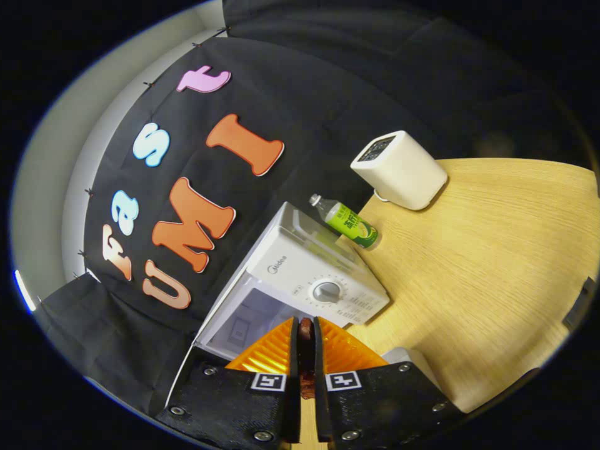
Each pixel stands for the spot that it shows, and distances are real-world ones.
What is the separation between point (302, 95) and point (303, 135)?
0.649 ft

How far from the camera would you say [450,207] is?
11.96 inches

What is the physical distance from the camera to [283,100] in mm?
608

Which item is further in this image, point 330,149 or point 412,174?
point 330,149

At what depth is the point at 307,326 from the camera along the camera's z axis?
107 millimetres

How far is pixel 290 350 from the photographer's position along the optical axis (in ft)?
0.259

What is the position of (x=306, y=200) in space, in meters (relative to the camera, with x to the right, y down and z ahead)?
(0.023, -0.098, 0.712)

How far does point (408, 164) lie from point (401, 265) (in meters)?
0.222

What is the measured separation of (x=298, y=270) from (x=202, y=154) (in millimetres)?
656

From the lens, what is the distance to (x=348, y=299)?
0.924 ft

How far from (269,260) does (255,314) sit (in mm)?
443

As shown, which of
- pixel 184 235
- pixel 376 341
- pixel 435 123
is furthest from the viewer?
pixel 184 235

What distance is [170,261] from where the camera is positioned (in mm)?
757

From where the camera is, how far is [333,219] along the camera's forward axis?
1.474 feet

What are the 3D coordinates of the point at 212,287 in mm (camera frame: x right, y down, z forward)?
(-393, 314, 795)

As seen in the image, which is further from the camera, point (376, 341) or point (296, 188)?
point (296, 188)

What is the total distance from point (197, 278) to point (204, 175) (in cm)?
50.2

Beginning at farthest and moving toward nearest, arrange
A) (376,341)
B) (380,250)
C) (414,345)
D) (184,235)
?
1. (184,235)
2. (380,250)
3. (376,341)
4. (414,345)

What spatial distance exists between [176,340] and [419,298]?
3.916ft

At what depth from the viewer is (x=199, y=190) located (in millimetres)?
690

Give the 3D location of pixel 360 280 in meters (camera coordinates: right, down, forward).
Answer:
(0.093, 0.096, 0.286)

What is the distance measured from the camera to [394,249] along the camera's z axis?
0.395 m
